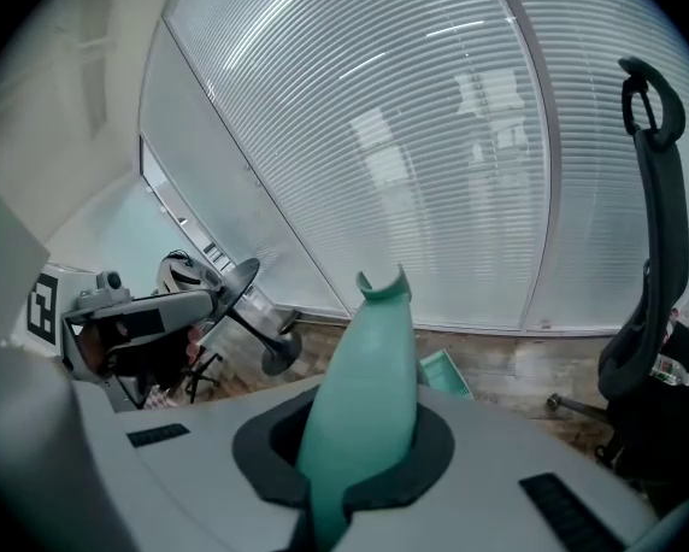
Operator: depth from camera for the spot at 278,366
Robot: 132.8 centimeters
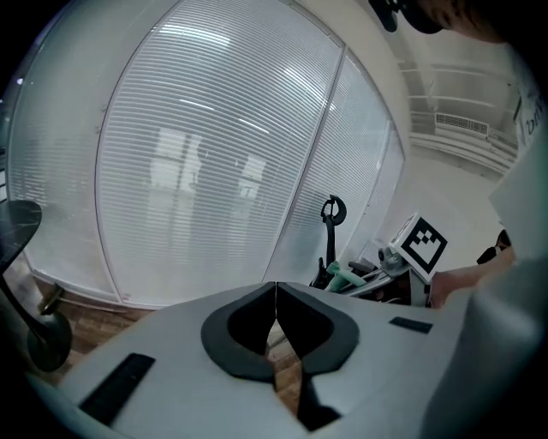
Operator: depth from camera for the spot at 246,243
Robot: 81.2 centimeters
